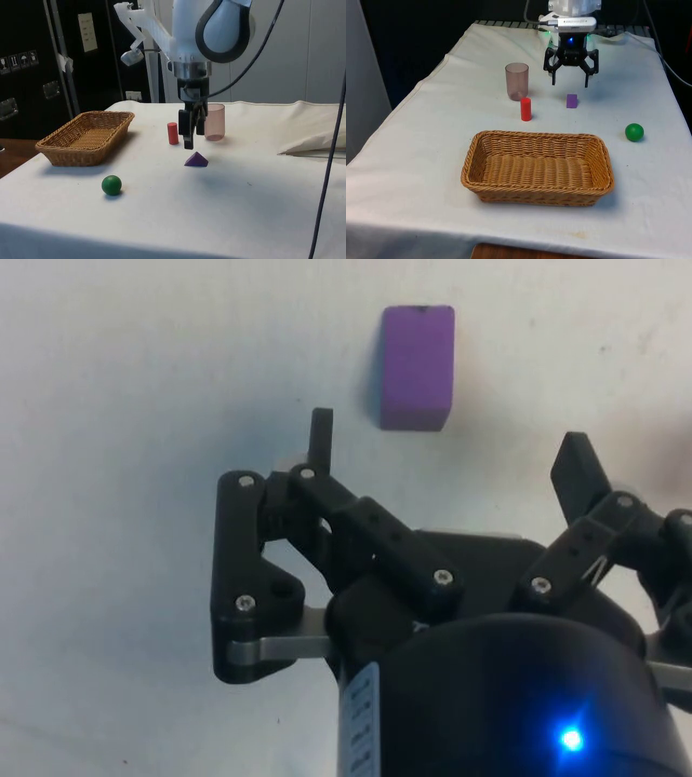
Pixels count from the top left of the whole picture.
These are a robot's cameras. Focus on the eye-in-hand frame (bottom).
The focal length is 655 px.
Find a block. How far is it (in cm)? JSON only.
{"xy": [417, 365], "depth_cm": 26.6}
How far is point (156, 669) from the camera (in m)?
0.415
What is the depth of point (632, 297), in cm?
26.8
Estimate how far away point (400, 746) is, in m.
0.106
